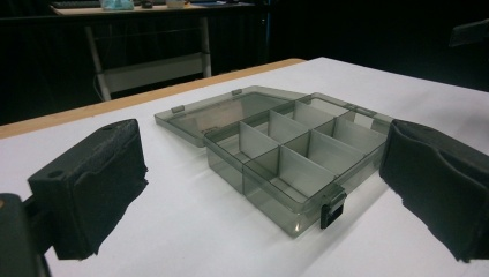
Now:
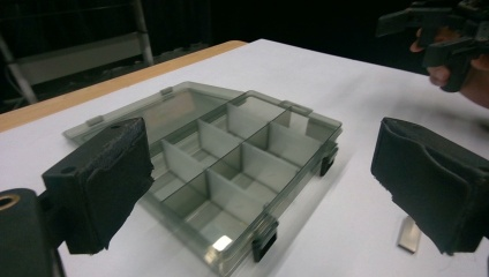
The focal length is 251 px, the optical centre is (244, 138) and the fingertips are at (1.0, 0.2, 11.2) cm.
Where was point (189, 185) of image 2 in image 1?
[262, 158]
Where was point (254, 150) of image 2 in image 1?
[322, 136]
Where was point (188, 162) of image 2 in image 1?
[263, 140]
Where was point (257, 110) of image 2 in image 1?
[323, 108]
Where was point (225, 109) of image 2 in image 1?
[293, 105]
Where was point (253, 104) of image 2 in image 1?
[318, 104]
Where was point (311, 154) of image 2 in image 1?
[378, 144]
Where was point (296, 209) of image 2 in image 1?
[360, 195]
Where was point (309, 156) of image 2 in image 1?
[376, 145]
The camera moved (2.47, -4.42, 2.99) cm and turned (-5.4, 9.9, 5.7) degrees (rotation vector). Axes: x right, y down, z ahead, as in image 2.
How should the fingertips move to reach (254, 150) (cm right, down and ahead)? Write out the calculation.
In image 1: (322, 136)
Lens distortion: small
Without the rotation = (322, 136) rotated by (5.4, -9.9, -5.7) degrees = (275, 107)
Shift in y = 107 − 150 = -43 px
Pixels from centre = 107 − 138 = -31 px
Depth = (focal length × move down − pixels from centre × move ahead) / shift = (251 × (-4.42) − (-31) × 2.99) / (-43) = (-1109.42 − (-92.69)) / (-43) = -1016.73 / (-43) = 23.6 cm
Right of the camera = (x − centre x) × depth / focal length = (254 − 244) × 23.6 / 251 = 0.9 cm
Down from the camera = (y − centre y) × depth / focal length = (150 − 138) × 23.6 / 251 = 1.1 cm
From the fingertips = (right, down, depth) − fingertips = (0.9, 1.1, 23.6) − (1.0, 0.2, 11.2) = (-0.1, 0.9, 12.4) cm
If I closed now, would that point be between the fingertips? no
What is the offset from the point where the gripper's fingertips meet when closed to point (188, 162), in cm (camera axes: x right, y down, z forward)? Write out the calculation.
In image 1: (263, 140)
Lens distortion: small
Without the rotation = (263, 140) rotated by (5.4, -9.9, -5.7) degrees = (218, 117)
Shift in y = 117 − 162 = -45 px
Pixels from centre = 117 − 138 = -21 px
Depth = (focal length × move down − pixels from centre × move ahead) / shift = (251 × (-4.42) − (-21) × 2.99) / (-45) = (-1109.42 − (-62.79)) / (-45) = -1046.63 / (-45) = 23.3 cm
Right of the camera = (x − centre x) × depth / focal length = (188 − 244) × 23.3 / 251 = -5.2 cm
Down from the camera = (y − centre y) × depth / focal length = (162 − 138) × 23.3 / 251 = 2.2 cm
From the fingertips = (right, down, depth) − fingertips = (-5.2, 2.2, 23.3) − (1.0, 0.2, 11.2) = (-6.2, 2.0, 12.1) cm
If I closed now, would that point be between the fingertips? no
